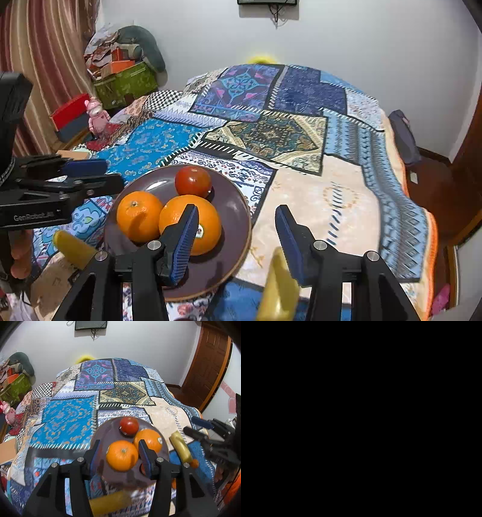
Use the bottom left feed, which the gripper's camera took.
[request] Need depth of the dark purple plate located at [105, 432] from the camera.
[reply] 225 mm
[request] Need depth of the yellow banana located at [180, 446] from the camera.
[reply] 214 mm
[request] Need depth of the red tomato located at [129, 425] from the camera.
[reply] 220 mm
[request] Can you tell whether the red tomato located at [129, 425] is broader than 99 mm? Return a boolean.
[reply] false
